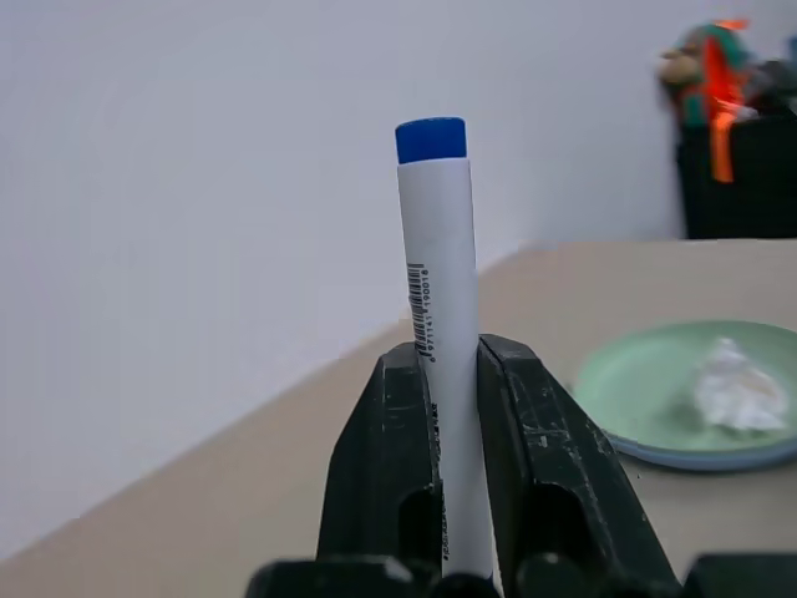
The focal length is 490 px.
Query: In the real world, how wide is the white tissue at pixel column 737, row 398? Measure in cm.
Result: About 6.6 cm, judging by the image.
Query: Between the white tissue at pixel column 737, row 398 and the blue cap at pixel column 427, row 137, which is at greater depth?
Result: The white tissue is further.
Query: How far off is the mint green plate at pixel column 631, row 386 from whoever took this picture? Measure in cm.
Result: That's 42.9 cm.
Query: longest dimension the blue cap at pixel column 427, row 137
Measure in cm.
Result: It's about 1.3 cm long.
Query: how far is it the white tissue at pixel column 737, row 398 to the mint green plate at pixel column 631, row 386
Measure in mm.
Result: I'd say 82 mm.
